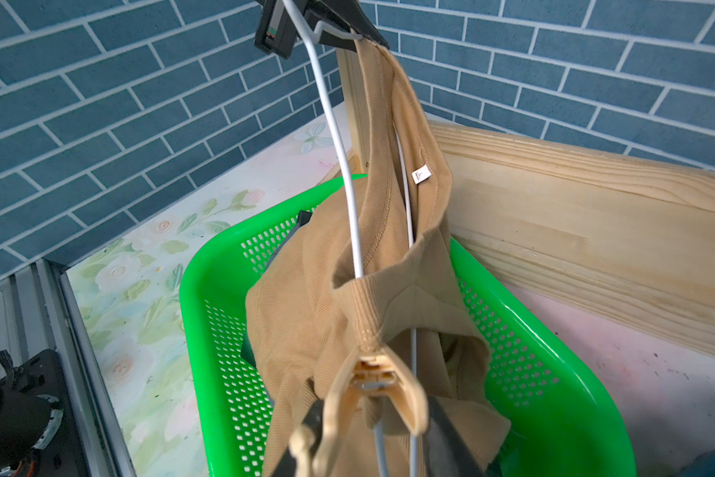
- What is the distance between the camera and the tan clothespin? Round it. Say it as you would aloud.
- four inches
